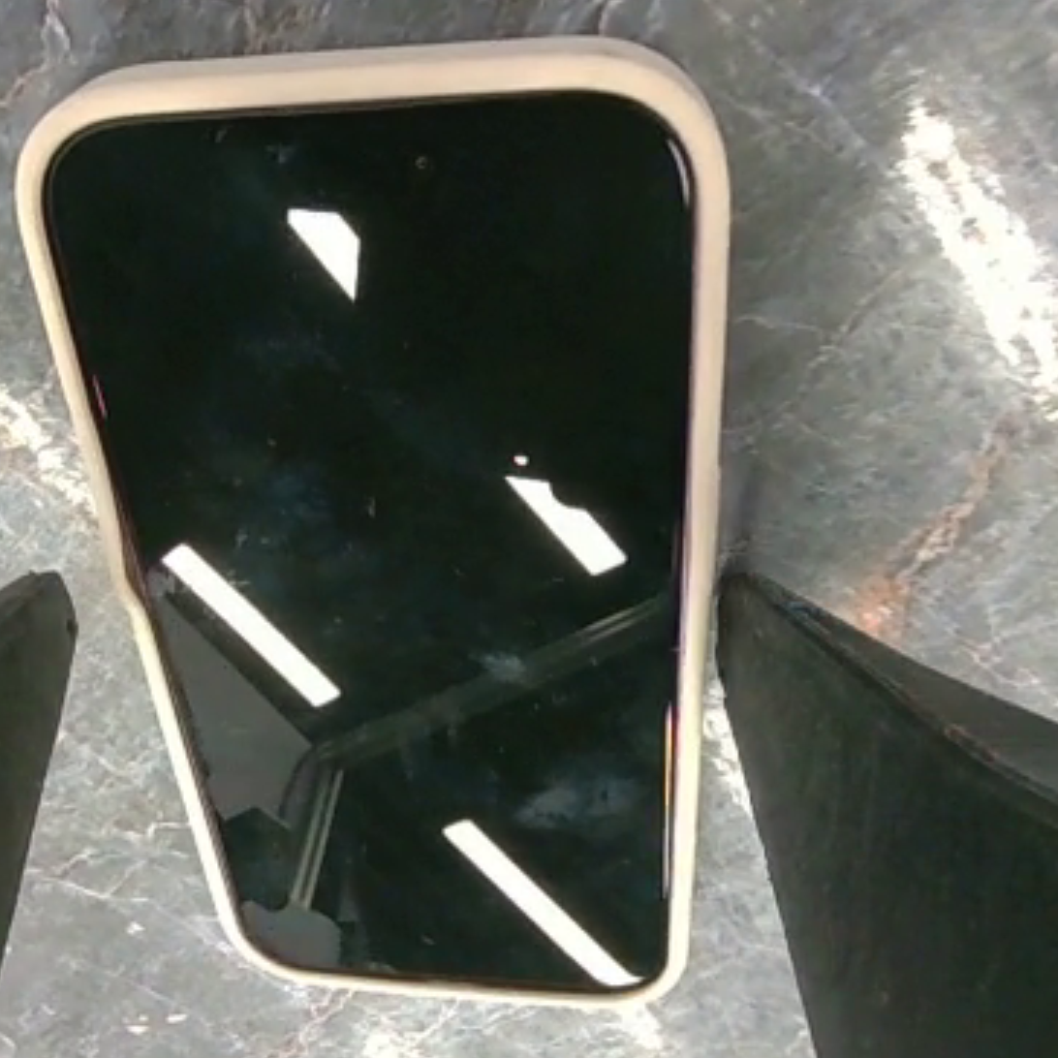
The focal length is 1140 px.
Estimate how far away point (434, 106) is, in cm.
11.2
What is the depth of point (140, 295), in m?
0.127
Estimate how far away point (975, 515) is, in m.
0.141
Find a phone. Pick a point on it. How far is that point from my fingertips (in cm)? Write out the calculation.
Where the fingertips would meet: pixel (392, 594), depth ~ 14.9 cm
Phone: pixel (385, 303), depth ~ 12.4 cm
Forward = object depth - fingertip depth = 12.4 - 14.9 = -2.5 cm
Right of the fingertips ~ -0.1 cm
Down from the fingertips ~ -3.5 cm
Distance = sqrt(forward**2 + right**2 + down**2) = sqrt((-2.5)**2 + (-0.1)**2 + (-3.5)**2) = 4.3 cm
